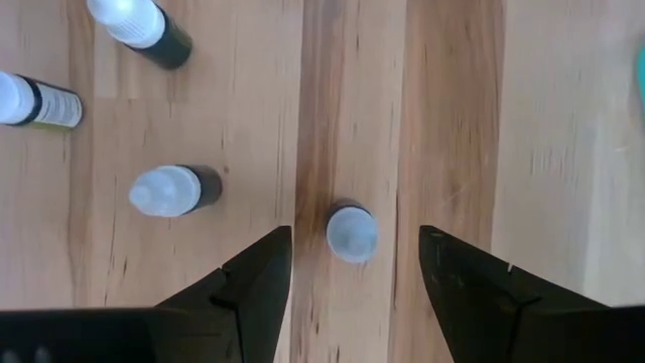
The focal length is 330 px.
What offset, measured in the gripper's frame, separates the fingertips from the whitish cap at (352, 234) in centimetres?
Answer:
Left 0.2 cm; up 0.2 cm; back 0.0 cm.
